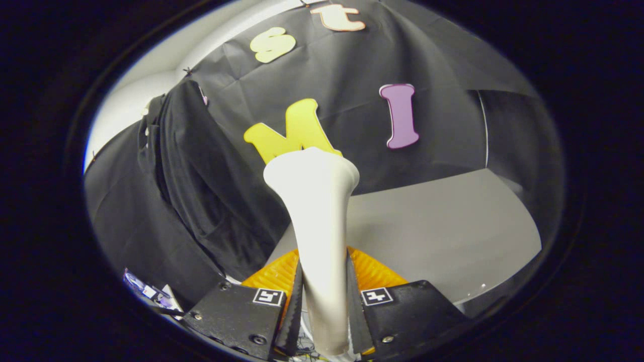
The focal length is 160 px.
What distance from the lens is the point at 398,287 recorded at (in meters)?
0.06

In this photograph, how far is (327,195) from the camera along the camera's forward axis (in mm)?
138

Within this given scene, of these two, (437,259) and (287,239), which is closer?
(437,259)

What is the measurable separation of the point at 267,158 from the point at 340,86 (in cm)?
41.8

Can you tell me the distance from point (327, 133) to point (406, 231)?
18.02 inches

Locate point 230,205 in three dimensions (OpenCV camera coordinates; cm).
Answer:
(-17.3, 3.8, 26.0)

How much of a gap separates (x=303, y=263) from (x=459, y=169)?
2.565 feet

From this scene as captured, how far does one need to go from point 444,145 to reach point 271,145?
702 millimetres

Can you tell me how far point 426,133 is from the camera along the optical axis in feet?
1.78

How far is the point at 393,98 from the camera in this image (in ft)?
1.55

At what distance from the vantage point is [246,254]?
0.921ft

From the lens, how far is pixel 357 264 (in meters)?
0.11

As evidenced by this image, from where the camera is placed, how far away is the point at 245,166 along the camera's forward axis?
28.4cm

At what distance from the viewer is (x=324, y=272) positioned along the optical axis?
0.330 feet

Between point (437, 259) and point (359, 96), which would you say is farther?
point (359, 96)

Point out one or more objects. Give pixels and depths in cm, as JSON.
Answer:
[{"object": "bare grey table", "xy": [452, 227], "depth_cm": 19.7}]

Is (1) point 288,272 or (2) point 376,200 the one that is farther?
(2) point 376,200

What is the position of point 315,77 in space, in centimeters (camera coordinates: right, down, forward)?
(-3.9, -44.7, 45.5)
